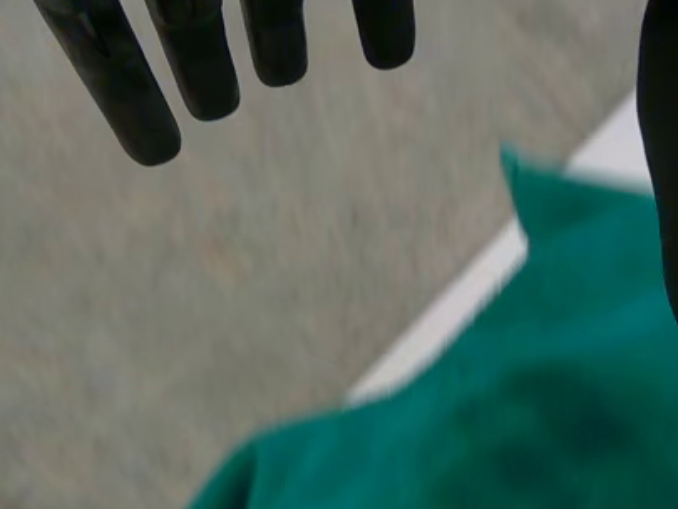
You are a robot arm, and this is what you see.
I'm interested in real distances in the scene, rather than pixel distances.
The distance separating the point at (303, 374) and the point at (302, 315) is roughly 0.049 m.
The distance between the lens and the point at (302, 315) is 0.544 m.
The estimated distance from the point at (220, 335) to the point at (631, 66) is 0.432 m.
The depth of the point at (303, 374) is 0.548 m.
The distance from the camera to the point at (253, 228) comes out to 0.532 m.
